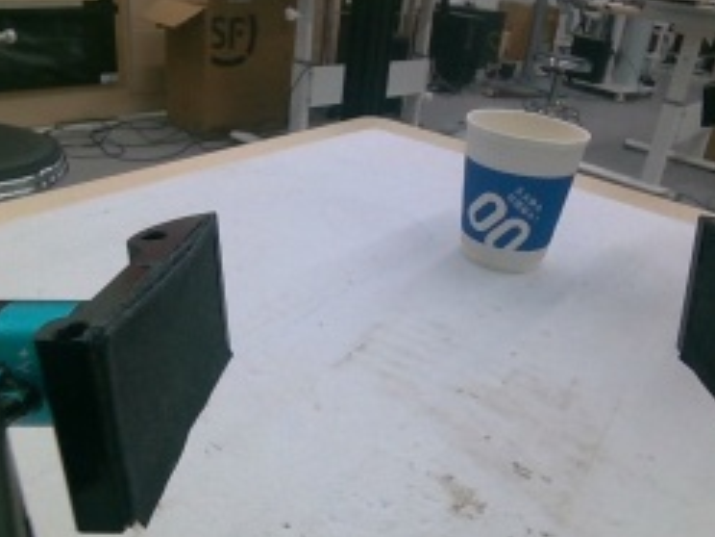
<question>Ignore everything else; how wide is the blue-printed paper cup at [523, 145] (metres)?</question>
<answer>0.063 m</answer>
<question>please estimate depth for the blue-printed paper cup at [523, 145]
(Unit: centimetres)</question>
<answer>36.8 cm</answer>
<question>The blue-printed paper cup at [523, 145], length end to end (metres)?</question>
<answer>0.108 m</answer>
